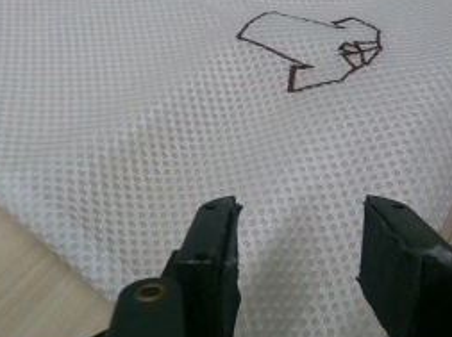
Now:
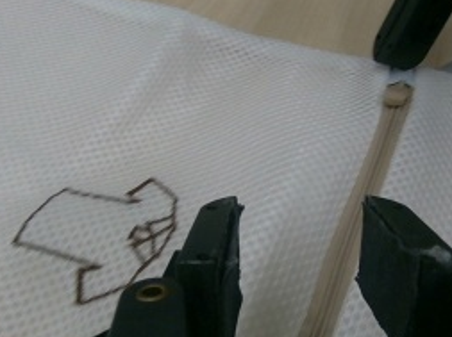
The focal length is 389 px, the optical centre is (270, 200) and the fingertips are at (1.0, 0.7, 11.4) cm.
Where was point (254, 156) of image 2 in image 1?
[449, 14]
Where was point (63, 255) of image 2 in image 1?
[279, 53]
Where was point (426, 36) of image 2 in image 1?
out of view
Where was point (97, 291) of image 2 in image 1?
[310, 82]
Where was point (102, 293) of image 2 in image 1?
[315, 83]
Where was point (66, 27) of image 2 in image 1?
out of view
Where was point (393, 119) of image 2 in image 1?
out of view
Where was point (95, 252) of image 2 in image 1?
[307, 55]
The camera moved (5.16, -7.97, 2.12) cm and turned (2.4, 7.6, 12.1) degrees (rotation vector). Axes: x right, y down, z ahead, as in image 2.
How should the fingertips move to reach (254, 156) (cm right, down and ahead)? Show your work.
In image 1: (449, 14)
Lens distortion: small
Corrected for the turn = (449, 14) rotated by (-2.4, -7.6, -12.1) degrees = (350, 15)
Parallax in y = 15 − 156 = -141 px
Pixels from centre = 15 − 200 = -185 px
Depth = (focal length × move down − pixels from centre × move ahead) / parallax = (389 × (-7.97) − (-185) × 2.12) / (-141) = (-3100.33 − (-392.2)) / (-141) = -2708.13 / (-141) = 19.2 cm
Right of the camera = (x − centre x) × depth / focal length = (254 − 270) × 19.2 / 389 = -0.8 cm
Down from the camera = (y − centre y) × depth / focal length = (156 − 200) × 19.2 / 389 = -2.2 cm
Offset = (right, down, depth) − fingertips = (-0.8, -2.2, 19.2) − (1.0, 0.7, 11.4) = (-1.8, -2.9, 7.8) cm
Between the fingers? no
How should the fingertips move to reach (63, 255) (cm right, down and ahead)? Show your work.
In image 1: (279, 53)
Lens distortion: small
Corrected for the turn = (279, 53) rotated by (-2.4, -7.6, -12.1) degrees = (199, 77)
Parallax in y = 77 − 255 = -178 px
Pixels from centre = 77 − 200 = -123 px
Depth = (focal length × move down − pixels from centre × move ahead) / parallax = (389 × (-7.97) − (-123) × 2.12) / (-178) = (-3100.33 − (-260.76)) / (-178) = -2839.57 / (-178) = 16.0 cm
Right of the camera = (x − centre x) × depth / focal length = (63 − 270) × 16.0 / 389 = -8.5 cm
Down from the camera = (y − centre y) × depth / focal length = (255 − 200) × 16.0 / 389 = 2.3 cm
Offset = (right, down, depth) − fingertips = (-8.5, 2.3, 16.0) − (1.0, 0.7, 11.4) = (-9.5, 1.6, 4.6) cm
Between the fingers? no
